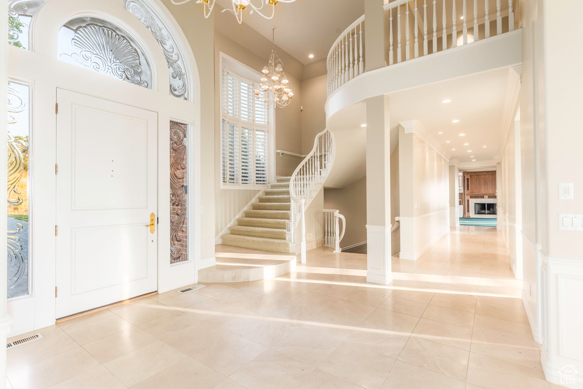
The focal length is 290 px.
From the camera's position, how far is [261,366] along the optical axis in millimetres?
2230

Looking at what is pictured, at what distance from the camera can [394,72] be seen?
418cm

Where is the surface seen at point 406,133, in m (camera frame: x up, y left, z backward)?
(1.26, -2.38, -5.99)

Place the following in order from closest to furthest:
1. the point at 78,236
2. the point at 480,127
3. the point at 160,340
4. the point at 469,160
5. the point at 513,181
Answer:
the point at 160,340 < the point at 78,236 < the point at 513,181 < the point at 480,127 < the point at 469,160

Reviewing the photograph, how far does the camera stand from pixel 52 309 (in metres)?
2.96

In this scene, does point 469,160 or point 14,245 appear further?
point 469,160

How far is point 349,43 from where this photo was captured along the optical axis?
16.7ft

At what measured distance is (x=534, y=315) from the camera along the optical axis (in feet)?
9.00

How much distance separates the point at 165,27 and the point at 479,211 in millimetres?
19960

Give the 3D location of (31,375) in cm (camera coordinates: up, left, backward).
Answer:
(-133, 192, -212)

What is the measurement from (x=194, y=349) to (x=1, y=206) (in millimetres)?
1792

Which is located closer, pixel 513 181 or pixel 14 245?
pixel 14 245

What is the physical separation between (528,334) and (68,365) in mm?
4019

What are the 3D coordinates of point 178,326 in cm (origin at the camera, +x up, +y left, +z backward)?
(-134, 115, -294)

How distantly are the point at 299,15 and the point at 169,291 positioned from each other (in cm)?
674

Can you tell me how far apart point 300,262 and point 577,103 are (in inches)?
179

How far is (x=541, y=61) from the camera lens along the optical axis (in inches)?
84.6

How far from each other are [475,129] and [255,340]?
20.7 ft

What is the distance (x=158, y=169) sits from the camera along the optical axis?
390 centimetres

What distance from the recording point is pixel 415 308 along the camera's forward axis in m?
3.39

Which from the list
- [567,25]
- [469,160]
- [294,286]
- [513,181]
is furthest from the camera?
[469,160]

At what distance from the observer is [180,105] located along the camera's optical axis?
4.12 metres

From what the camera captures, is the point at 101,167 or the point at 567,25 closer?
the point at 567,25
